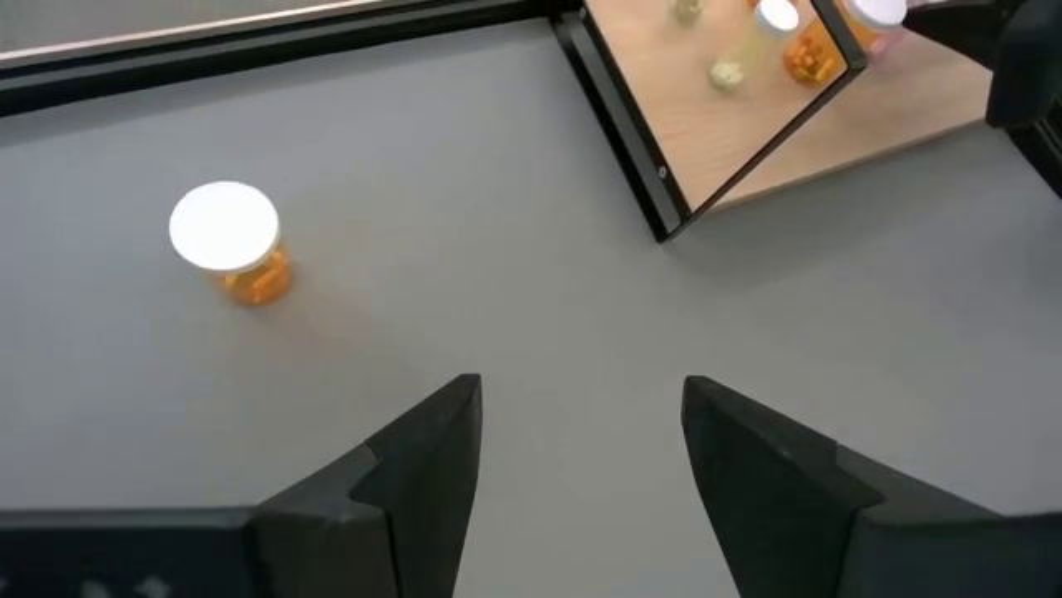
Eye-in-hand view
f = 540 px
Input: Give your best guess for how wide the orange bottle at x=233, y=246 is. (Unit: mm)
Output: 42
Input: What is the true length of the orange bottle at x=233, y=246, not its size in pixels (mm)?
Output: 74
